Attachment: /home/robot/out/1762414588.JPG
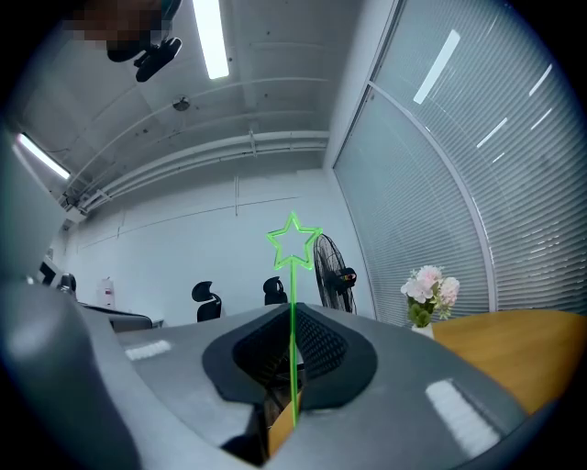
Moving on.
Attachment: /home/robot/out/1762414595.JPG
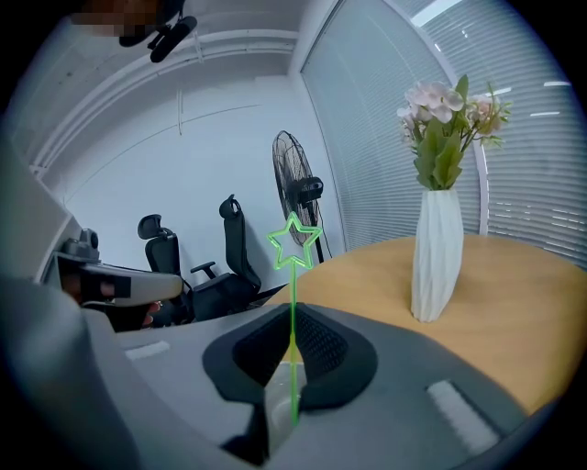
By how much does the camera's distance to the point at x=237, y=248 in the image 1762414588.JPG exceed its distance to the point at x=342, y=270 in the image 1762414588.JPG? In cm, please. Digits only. 57
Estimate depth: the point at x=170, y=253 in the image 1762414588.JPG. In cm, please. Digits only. 153
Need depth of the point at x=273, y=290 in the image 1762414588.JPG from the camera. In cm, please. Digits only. 121
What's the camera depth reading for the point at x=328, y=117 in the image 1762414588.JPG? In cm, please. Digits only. 146
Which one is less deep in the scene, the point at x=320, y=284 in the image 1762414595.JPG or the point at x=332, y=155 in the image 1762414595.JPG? point at x=320, y=284 in the image 1762414595.JPG
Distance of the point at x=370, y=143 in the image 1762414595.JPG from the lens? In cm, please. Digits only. 74
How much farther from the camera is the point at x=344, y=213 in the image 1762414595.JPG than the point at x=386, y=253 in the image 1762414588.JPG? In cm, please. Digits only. 23
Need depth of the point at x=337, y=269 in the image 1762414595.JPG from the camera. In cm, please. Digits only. 42
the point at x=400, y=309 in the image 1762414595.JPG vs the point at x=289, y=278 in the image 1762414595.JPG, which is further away point at x=289, y=278 in the image 1762414595.JPG
